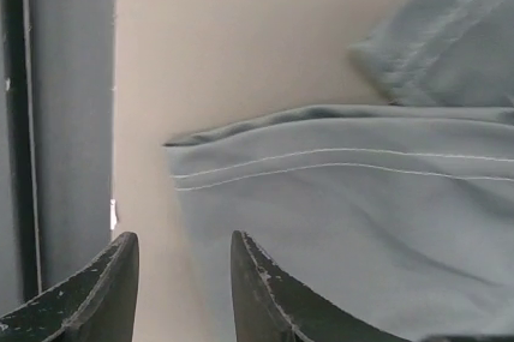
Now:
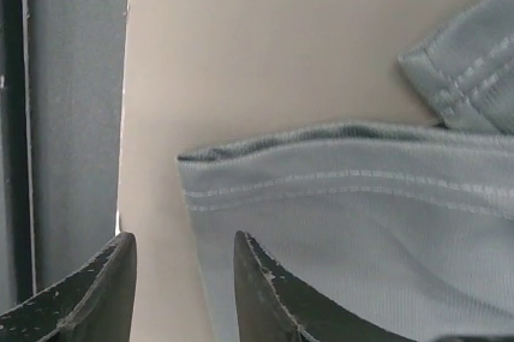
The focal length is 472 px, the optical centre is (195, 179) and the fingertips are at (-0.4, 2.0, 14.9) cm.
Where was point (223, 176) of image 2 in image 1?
[205, 159]
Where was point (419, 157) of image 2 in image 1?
[375, 132]
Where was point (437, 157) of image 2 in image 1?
[390, 130]
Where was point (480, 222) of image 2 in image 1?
[431, 186]
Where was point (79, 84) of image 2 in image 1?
[76, 86]
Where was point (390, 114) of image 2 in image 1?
[346, 97]
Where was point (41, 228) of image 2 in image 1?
[44, 223]
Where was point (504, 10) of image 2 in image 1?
out of view
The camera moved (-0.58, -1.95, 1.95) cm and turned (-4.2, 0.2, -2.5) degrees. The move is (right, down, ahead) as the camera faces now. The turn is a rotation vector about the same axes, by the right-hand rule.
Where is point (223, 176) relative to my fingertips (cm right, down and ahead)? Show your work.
Same point in image 1: (205, 159)
Lens distortion: small
Corrected for the turn = (205, 159) rotated by (4.2, -0.2, 2.5) degrees = (205, 125)
Parallax in y = 125 − 176 = -51 px
Pixels from centre = 125 − 179 = -54 px
Depth = (focal length × move down − pixels from centre × move ahead) ÷ parallax = (472 × (-1.95) − (-54) × 1.95) ÷ (-51) = (-920.4 − (-105.3)) ÷ (-51) = -815.1 ÷ (-51) = 16.0 cm
Right of the camera = (x − centre x) × depth ÷ focal length = (223 − 195) × 16.0 ÷ 472 = 0.9 cm
Down from the camera = (y − centre y) × depth ÷ focal length = (176 − 179) × 16.0 ÷ 472 = -0.1 cm
From the fingertips = (right, down, depth) − fingertips = (0.9, -0.1, 16.0) − (-0.4, 2.0, 14.9) = (1.3, -2.1, 1.1) cm
Between the fingers? no
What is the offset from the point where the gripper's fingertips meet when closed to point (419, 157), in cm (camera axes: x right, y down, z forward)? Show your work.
Same point in image 1: (375, 132)
Lens distortion: small
Corrected for the turn = (375, 132) rotated by (4.2, -0.2, 2.5) degrees = (377, 105)
Parallax in y = 105 − 157 = -52 px
Pixels from centre = 105 − 179 = -74 px
Depth = (focal length × move down − pixels from centre × move ahead) ÷ parallax = (472 × (-1.95) − (-74) × 1.95) ÷ (-52) = (-920.4 − (-144.3)) ÷ (-52) = -776.1 ÷ (-52) = 14.9 cm
Right of the camera = (x − centre x) × depth ÷ focal length = (419 − 195) × 14.9 ÷ 472 = 7.1 cm
Down from the camera = (y − centre y) × depth ÷ focal length = (157 − 179) × 14.9 ÷ 472 = -0.7 cm
From the fingertips = (right, down, depth) − fingertips = (7.1, -0.7, 14.9) − (-0.4, 2.0, 14.9) = (7.5, -2.7, 0.0) cm
Between the fingers? no
